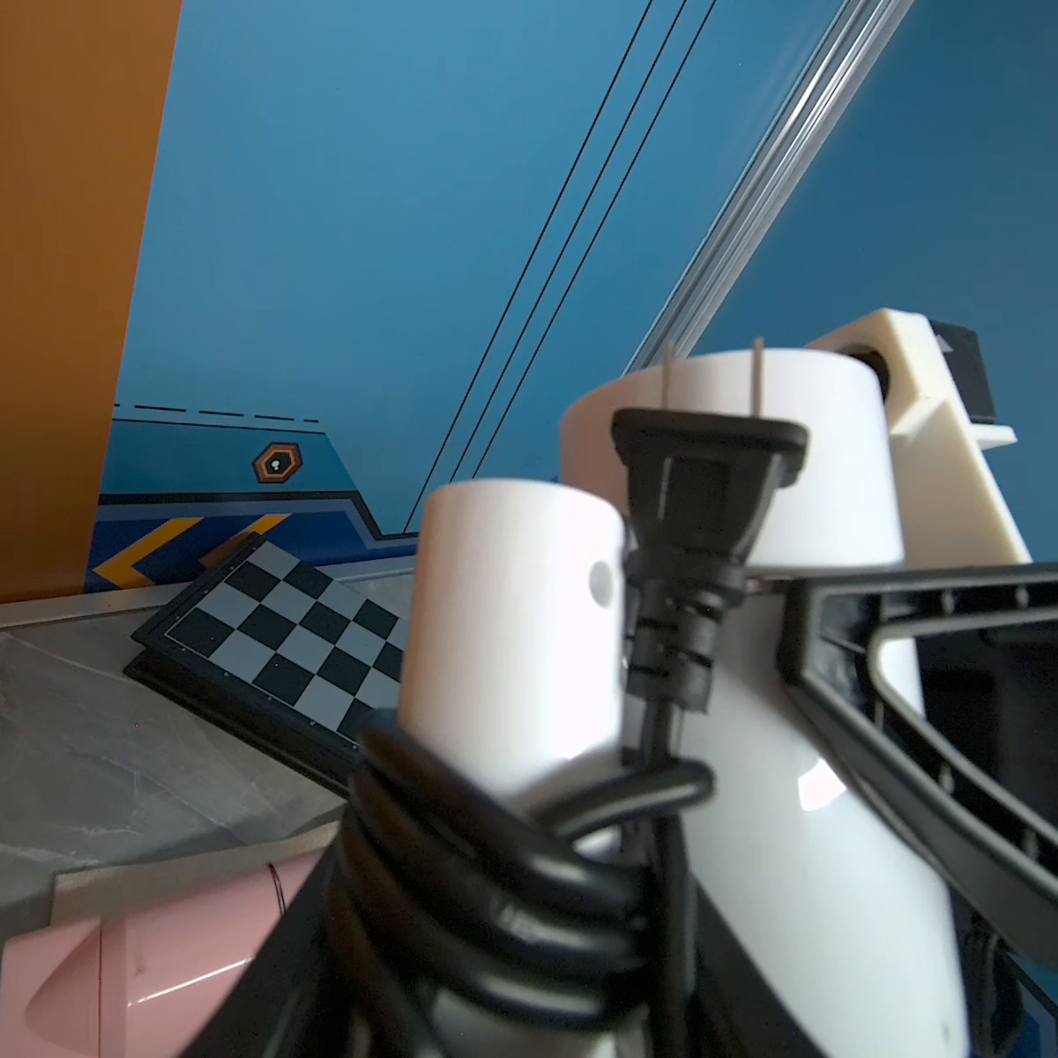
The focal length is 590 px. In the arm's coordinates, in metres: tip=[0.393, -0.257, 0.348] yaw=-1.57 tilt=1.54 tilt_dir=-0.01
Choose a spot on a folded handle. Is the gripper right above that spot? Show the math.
Folded handle: pixel (518, 640)
Spot straight below the gripper: (504, 855)
Offset right in the picture ≈ -0.018 m (measured parallel to the ground, though from here the point appears right of the landing spot)
Offset up in the picture ≈ -0.002 m
Picture right, in the arm's axes = (cos(yaw), sin(yaw)) = (cos(-1.57), sin(-1.57)) = (0.001, -1.000)
Picture up, in the arm's axes = (-sin(yaw), cos(yaw)) = (1.000, 0.001)
Move = offset right × picture right + offset up × picture up = -0.018 × (0.001, -1.000) + (-0.002) × (1.000, 0.001) = (-0.002, 0.018) m
New position = tip + move = (0.393, -0.257) + (-0.002, 0.018) = (0.391, -0.239) m
Distance to move = √((-0.002)² + 0.018²) = 0.018 m
Lined up (within 0.02 m)? 0.018 < 0.02, so yes
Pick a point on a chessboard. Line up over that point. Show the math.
Chessboard: pixel (289, 633)
Spot straight below the gripper: (504, 855)
Offset right in the picture ≈ -0.055 m
Offset up in the picture ≈ 0.330 m
Picture right, in the arm's axes = (cos(yaw), sin(yaw)) = (cos(-1.57), sin(-1.57)) = (0.001, -1.000)
Picture up, in the arm's axes = (-sin(yaw), cos(yaw)) = (1.000, 0.001)
Move = offset right × picture right + offset up × picture up = -0.055 × (0.001, -1.000) + 0.330 × (1.000, 0.001) = (0.330, 0.055) m
New position = tip + move = (0.393, -0.257) + (0.330, 0.055) = (0.723, -0.202) m
Distance to move = √(0.330² + 0.055²) = 0.335 m
Lined up before the move (within 0.02 m)? 0.335 ≥ 0.02, so no
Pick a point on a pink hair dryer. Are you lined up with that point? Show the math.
Pink hair dryer: pixel (135, 972)
Spot straight below the gripper: (504, 855)
Offset right in the picture ≈ -0.051 m
Offset up in the picture ≈ 0.085 m (measured parallel to the ground, though from here the point appears below the landing spot)
Picture right, in the arm's axes = (cos(yaw), sin(yaw)) = (cos(-1.57), sin(-1.57)) = (0.001, -1.000)
Picture up, in the arm's axes = (-sin(yaw), cos(yaw)) = (1.000, 0.001)
Move = offset right × picture right + offset up × picture up = -0.051 × (0.001, -1.000) + 0.085 × (1.000, 0.001) = (0.085, 0.051) m
New position = tip + move = (0.393, -0.257) + (0.085, 0.051) = (0.478, -0.206) m
Distance to move = √(0.085² + 0.051²) = 0.099 m
Lined up (within 0.02 m)? 0.099 ≥ 0.02, so no
